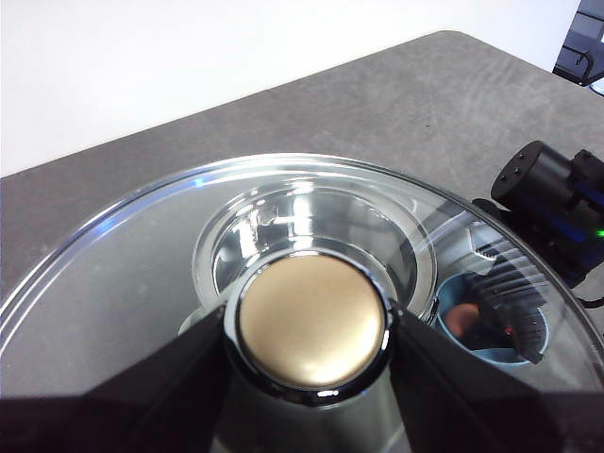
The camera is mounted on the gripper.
A string stretched from pixel (483,44) to pixel (19,132) would measure 38.5 in.
Pixel (136,109) is at a depth of 30.6 in.
By my estimate, pixel (19,132) is 27.1 in from the camera.
Looking through the camera, pixel (322,58) is about 37.0 in away.
Out of pixel (483,44) and pixel (553,254), closest to the camera is pixel (553,254).
The camera is separated from pixel (387,185) by 7.9 in.
